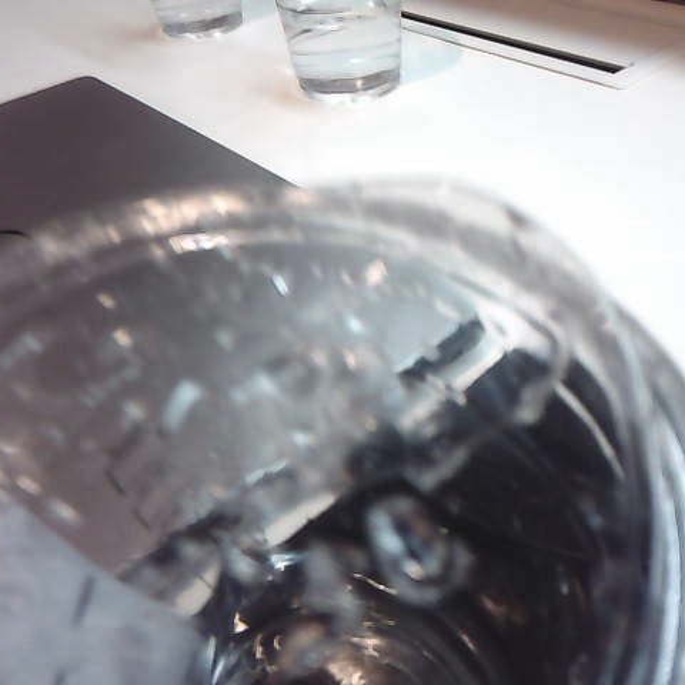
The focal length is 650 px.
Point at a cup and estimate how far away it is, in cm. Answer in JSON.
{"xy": [344, 42], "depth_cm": 36.4}
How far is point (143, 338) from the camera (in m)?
0.22
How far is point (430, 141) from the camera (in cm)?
34.4
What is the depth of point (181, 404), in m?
0.20
